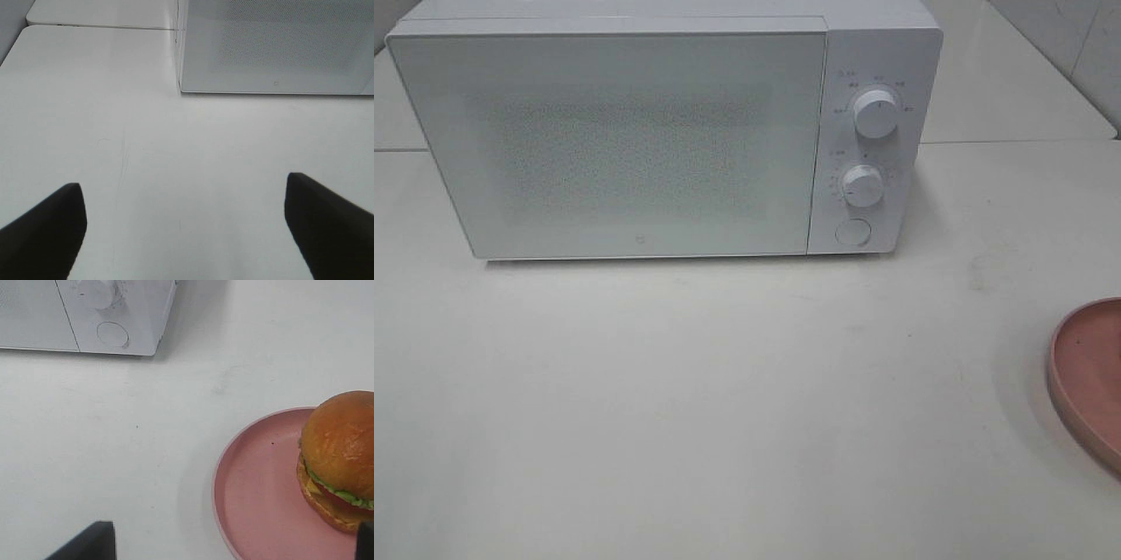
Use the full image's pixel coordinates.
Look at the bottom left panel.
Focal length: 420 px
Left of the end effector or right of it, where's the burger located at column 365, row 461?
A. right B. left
A
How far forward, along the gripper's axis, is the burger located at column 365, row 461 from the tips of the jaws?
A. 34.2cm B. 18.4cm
B
